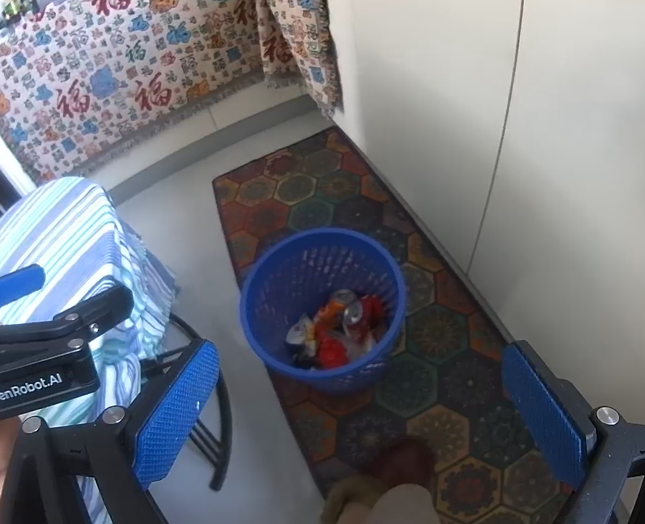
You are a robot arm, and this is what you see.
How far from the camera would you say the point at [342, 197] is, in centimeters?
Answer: 94.7 cm
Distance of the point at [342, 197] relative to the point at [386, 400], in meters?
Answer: 0.562 m
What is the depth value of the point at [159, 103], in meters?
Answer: 0.902 m
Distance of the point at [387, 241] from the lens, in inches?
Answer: 32.9 in
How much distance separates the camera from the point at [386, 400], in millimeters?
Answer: 628 mm
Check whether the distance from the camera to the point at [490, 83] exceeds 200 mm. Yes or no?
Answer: yes
